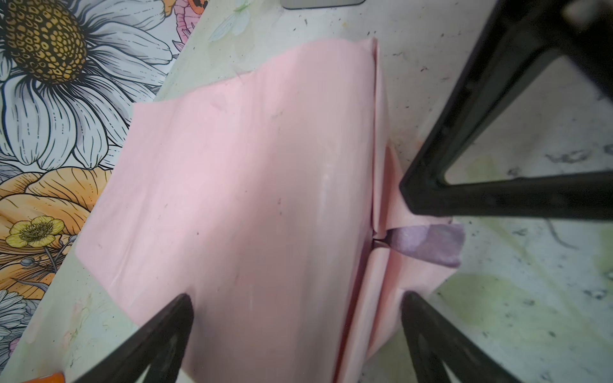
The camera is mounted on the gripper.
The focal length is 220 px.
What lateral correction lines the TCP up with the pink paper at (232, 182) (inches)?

1.4 left

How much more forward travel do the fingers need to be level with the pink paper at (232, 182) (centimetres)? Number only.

4.5

